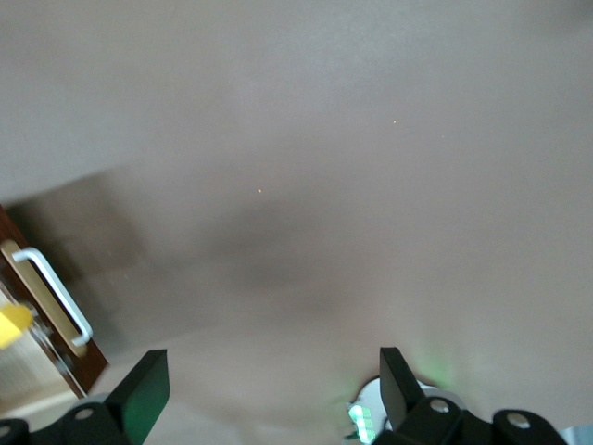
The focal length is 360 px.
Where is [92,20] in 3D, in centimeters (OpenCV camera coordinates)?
(-31.1, -30.6, 53.5)

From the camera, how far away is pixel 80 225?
0.654m

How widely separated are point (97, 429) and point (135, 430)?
3.0cm

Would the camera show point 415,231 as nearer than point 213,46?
No

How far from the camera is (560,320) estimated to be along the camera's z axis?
67.9cm

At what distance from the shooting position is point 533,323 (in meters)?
0.684

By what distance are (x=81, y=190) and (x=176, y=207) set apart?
17.2 cm

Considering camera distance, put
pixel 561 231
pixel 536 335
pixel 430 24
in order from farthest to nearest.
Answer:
pixel 536 335
pixel 561 231
pixel 430 24

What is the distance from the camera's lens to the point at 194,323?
71.9 centimetres

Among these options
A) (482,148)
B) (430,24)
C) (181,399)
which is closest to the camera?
(430,24)

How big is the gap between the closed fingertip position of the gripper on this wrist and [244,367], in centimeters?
64.5

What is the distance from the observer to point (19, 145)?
23.85 inches

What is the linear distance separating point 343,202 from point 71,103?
47.5cm

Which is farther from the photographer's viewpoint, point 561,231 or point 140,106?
point 561,231

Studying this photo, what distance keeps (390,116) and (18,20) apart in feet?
1.918

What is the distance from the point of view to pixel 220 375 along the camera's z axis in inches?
30.02

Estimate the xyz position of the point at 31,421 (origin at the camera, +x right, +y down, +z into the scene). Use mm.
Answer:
(-512, 378, 681)

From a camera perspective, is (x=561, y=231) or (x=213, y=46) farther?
(x=561, y=231)

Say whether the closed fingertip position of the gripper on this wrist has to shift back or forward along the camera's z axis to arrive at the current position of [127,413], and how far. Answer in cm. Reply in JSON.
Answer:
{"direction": "back", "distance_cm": 4.9}

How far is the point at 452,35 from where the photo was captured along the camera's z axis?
0.521 meters

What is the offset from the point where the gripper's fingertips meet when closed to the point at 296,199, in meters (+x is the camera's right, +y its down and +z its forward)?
(0.008, -0.101, 0.455)

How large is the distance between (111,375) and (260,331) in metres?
0.360

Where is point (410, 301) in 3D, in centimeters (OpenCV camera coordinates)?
(21.1, 14.8, 67.9)

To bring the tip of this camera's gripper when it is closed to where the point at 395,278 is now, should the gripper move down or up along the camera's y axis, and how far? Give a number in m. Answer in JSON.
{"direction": "down", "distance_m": 0.041}

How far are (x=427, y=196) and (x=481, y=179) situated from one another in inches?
3.55

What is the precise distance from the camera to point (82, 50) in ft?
1.804

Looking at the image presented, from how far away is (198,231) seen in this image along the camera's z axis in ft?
2.125
